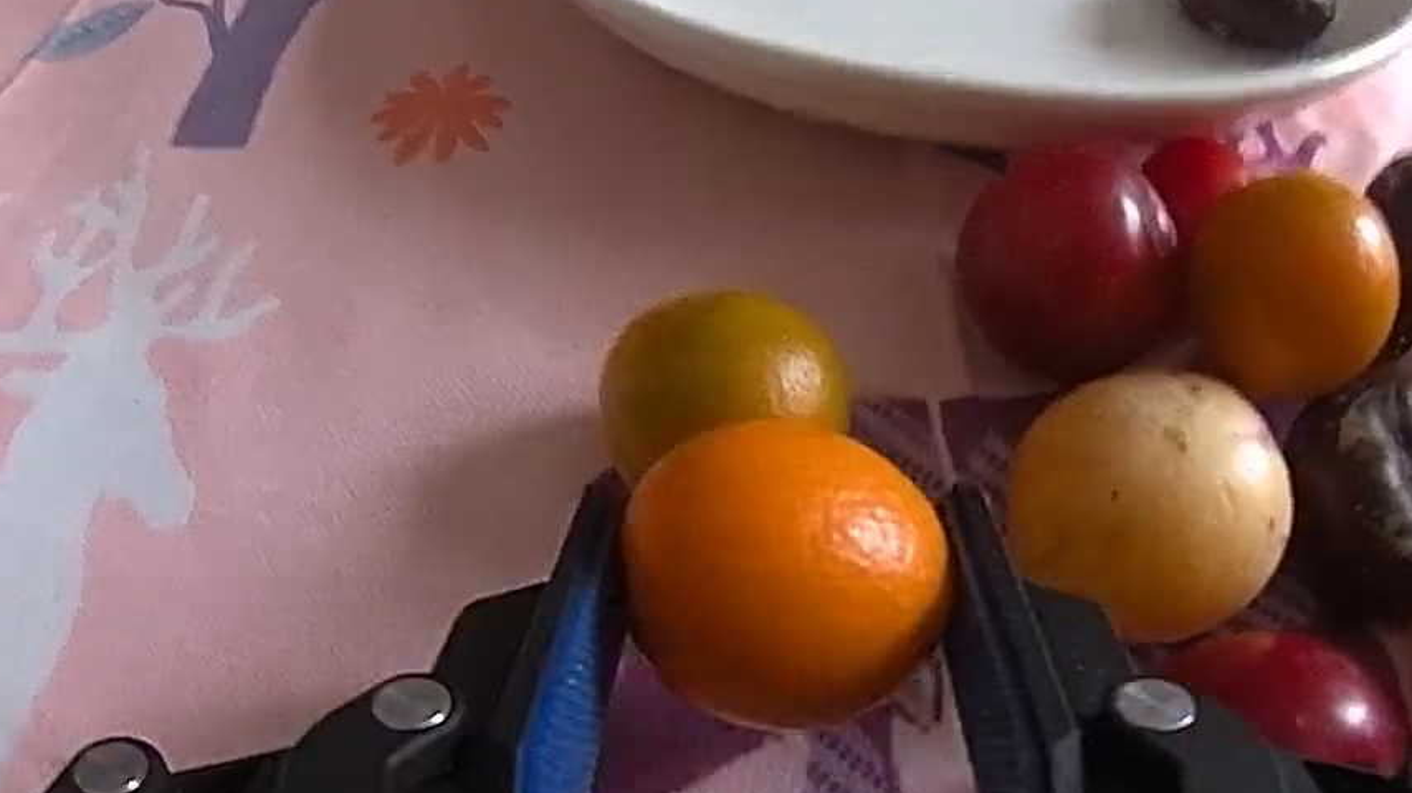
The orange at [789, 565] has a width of 3.4cm.
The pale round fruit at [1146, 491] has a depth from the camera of 12.7cm.
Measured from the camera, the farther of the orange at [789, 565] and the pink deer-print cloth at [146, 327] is the pink deer-print cloth.
